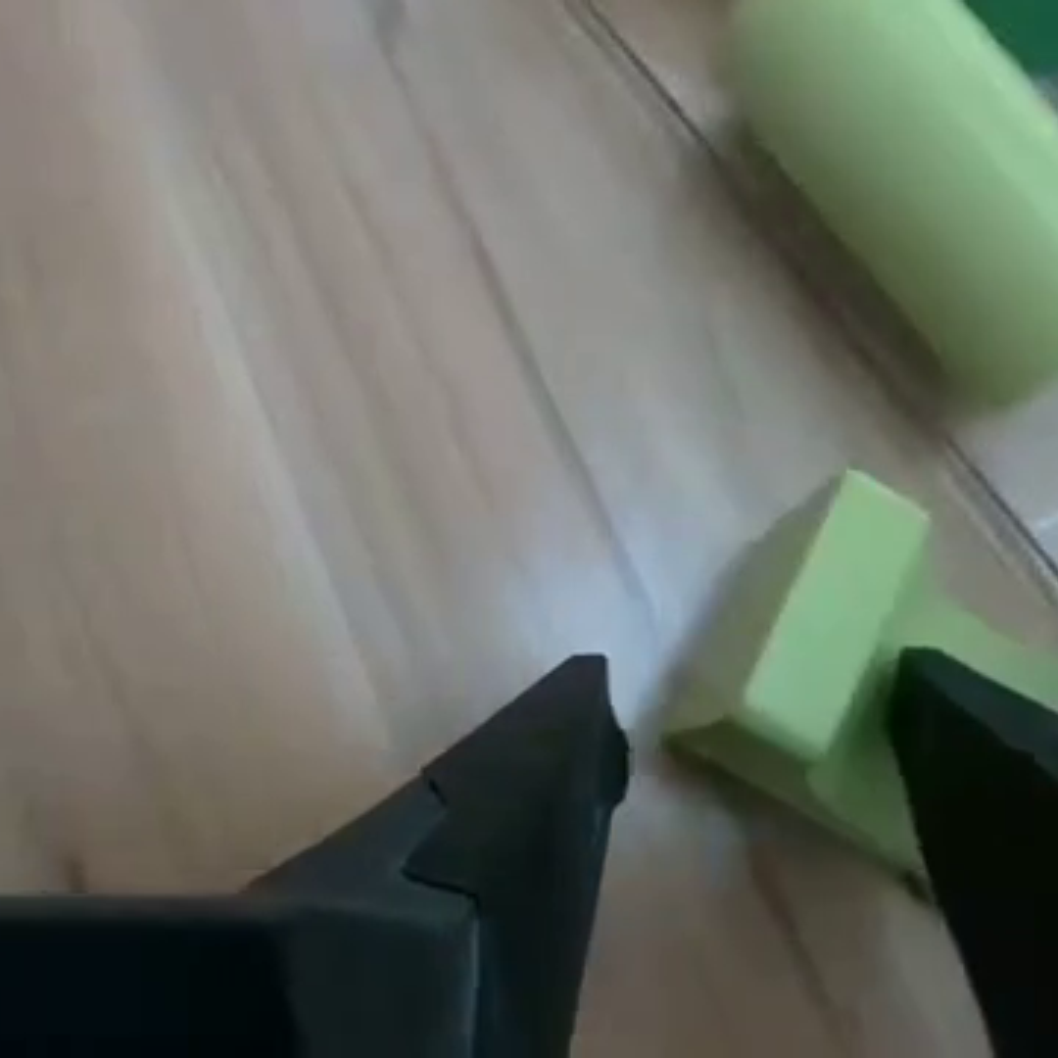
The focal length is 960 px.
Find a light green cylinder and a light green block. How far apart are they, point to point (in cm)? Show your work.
Light green cylinder: pixel (953, 195), depth ~ 11.4 cm
Light green block: pixel (812, 624), depth ~ 9.6 cm
Offset across the image ~ 5.3 cm
Depth offset = 11.4 - 9.6 = 1.8 cm
Distance = sqrt(offset across the image**2 + depth offset**2) = sqrt(5.3**2 + 1.8**2) = 5.6 cm
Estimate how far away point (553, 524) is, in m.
0.122
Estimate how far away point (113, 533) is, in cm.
10.9
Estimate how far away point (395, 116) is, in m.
0.133
